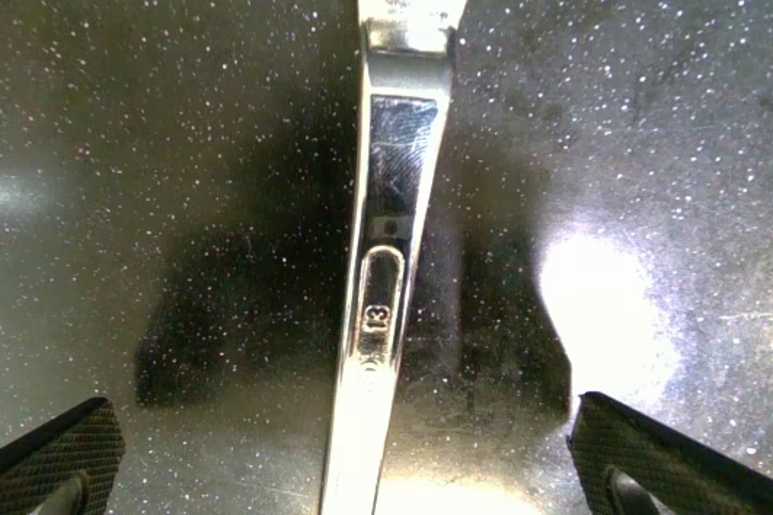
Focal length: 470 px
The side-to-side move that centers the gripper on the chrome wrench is 1.1 centimetres right.
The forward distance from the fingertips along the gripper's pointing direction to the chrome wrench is 2.1 centimetres.
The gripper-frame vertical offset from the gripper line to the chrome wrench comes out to 7.5 centimetres up.
